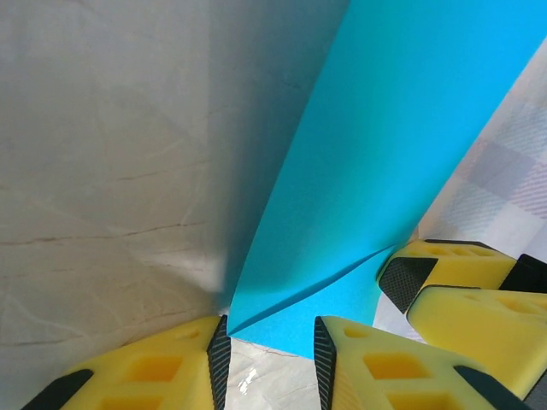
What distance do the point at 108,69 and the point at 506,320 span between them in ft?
0.401

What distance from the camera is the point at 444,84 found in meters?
0.105

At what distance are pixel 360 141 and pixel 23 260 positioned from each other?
0.261 ft

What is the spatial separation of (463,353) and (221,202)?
9.4 centimetres

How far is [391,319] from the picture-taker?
22.3 centimetres

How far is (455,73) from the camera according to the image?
10.6 centimetres

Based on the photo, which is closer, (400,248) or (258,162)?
(258,162)

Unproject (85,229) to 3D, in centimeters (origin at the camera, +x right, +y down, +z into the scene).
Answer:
(-3.1, 0.4, 5.6)

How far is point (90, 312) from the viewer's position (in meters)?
0.065

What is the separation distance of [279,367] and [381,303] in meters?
0.076

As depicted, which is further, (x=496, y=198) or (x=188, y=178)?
(x=496, y=198)

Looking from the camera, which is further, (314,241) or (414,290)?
(414,290)

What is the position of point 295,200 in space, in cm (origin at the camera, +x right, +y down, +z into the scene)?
(0.7, -0.2, 8.7)

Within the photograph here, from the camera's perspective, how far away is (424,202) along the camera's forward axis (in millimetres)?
143

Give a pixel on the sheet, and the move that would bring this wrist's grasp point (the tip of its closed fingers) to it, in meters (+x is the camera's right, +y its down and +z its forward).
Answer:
(385, 154), offset (0.035, -0.051, 0.011)

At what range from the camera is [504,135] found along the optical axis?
0.169 m

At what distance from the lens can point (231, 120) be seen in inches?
2.46

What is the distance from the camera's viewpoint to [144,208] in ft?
0.199
